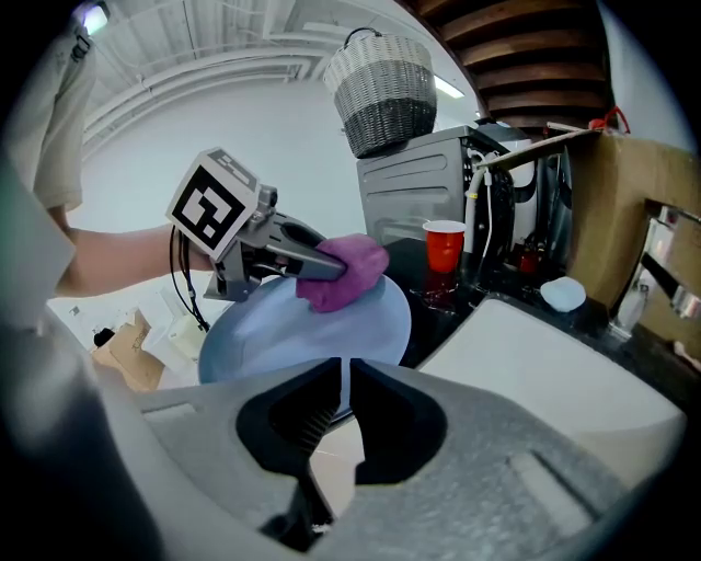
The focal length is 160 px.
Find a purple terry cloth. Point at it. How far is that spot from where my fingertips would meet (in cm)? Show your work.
Where the fingertips would meet: at (337, 353), depth ≈ 10.7 cm
Purple terry cloth: at (366, 260), depth ≈ 21.6 cm
Forward = object depth - fingertip depth = 21.6 - 10.7 = 10.9 cm
Right of the fingertips ≈ 3.1 cm
Down from the fingertips ≈ -7.4 cm
Total distance = √(forward² + right² + down²) = √(10.9² + 3.1² + (-7.4)²) = 13.5 cm
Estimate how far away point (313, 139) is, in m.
1.588
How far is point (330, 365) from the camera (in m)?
0.097
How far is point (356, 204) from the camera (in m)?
2.144
